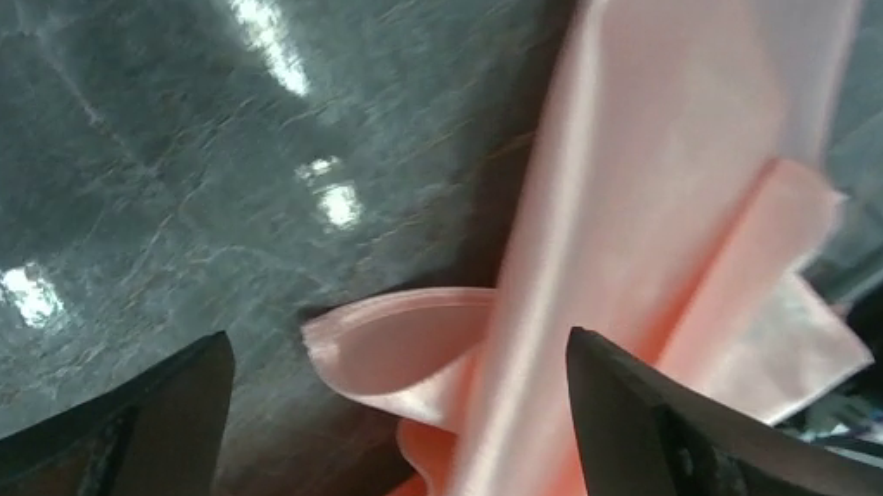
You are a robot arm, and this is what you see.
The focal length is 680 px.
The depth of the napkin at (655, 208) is 0.234 m.
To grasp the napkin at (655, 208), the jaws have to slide right.
